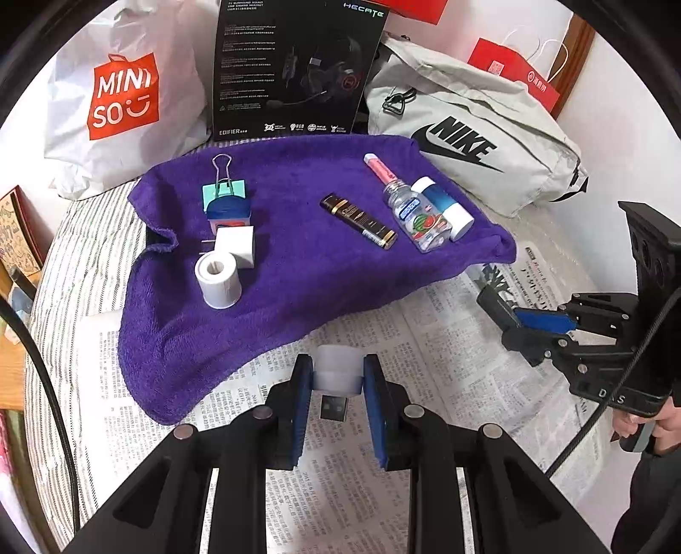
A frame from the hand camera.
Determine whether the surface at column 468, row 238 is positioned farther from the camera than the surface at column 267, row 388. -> yes
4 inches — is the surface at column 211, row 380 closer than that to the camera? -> no
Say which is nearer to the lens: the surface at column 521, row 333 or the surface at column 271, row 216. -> the surface at column 521, row 333
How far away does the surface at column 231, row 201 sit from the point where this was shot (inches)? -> 7.3 inches
